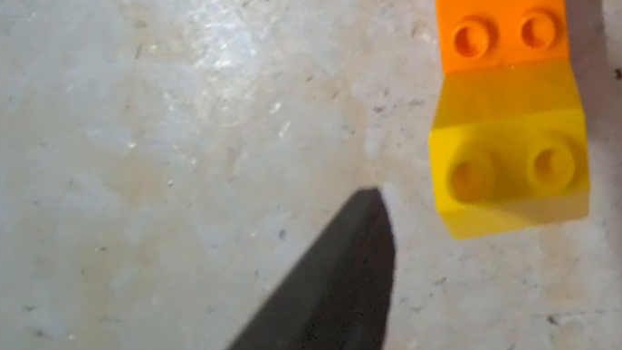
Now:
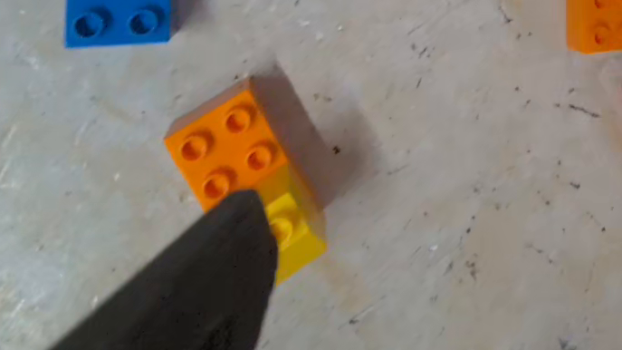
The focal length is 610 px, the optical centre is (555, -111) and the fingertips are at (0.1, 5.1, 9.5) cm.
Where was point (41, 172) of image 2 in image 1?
out of view
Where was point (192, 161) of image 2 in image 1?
out of view
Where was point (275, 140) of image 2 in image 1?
[563, 15]
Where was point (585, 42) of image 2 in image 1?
out of view
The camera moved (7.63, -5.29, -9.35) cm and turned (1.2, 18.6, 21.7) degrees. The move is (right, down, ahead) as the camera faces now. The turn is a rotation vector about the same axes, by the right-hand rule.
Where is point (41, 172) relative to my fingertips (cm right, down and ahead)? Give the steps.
Same point in image 1: out of view, so can't triangulate
Depth ≈ 22.4 cm
Right of the camera ≈ -19.0 cm
Down from the camera ≈ 9.7 cm
From the fingertips = (right, down, depth) − fingertips = (-19.0, 9.7, 22.4) − (0.1, 5.1, 9.5) = (-19.1, 4.6, 12.9) cm
Would closing now pinch that exact spot? no
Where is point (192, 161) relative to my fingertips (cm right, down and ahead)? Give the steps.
Same point in image 1: out of view, so can't triangulate
Depth ≈ 22.6 cm
Right of the camera ≈ -13.5 cm
Down from the camera ≈ 9.5 cm
From the fingertips = (right, down, depth) − fingertips = (-13.5, 9.5, 22.6) − (0.1, 5.1, 9.5) = (-13.6, 4.4, 13.1) cm
Would closing now pinch that exact spot? no
